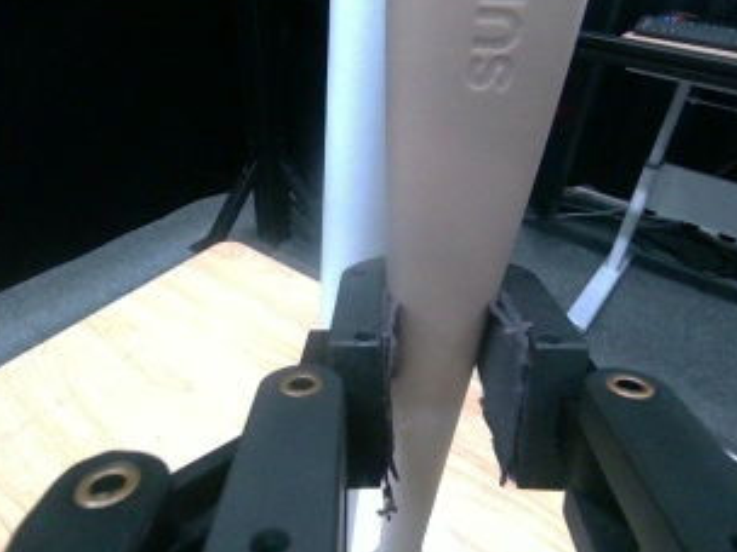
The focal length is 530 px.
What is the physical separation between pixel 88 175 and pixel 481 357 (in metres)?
1.486

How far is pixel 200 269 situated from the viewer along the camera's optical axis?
63.4 cm

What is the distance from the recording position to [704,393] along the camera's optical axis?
1233 mm

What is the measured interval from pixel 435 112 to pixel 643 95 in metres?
1.920

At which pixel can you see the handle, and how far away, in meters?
(464, 173), 0.072 meters

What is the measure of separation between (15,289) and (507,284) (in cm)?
159.5

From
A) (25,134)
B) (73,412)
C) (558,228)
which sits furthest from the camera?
(558,228)

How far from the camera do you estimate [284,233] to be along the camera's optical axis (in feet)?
5.654

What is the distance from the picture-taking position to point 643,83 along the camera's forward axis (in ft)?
5.447

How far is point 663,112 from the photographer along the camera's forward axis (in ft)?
5.461

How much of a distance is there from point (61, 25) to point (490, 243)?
1.388 meters

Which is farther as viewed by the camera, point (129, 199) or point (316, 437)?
point (129, 199)

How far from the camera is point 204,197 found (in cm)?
167.8

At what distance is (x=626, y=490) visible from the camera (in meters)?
0.056

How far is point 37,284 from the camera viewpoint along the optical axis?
4.603 ft

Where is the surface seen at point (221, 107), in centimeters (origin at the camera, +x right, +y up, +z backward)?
(-43.4, 50.0, -157.8)

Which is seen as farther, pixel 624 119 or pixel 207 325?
pixel 624 119

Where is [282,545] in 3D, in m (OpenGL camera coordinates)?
(-0.008, -0.025, -0.048)
